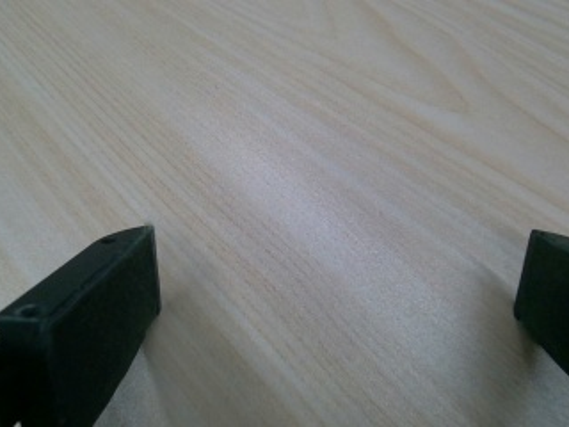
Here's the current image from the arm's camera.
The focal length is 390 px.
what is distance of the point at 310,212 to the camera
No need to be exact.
11 centimetres.
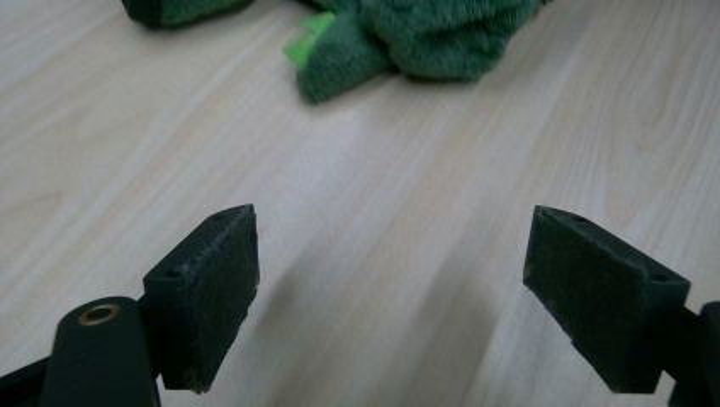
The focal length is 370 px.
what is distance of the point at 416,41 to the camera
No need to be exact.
13 centimetres.
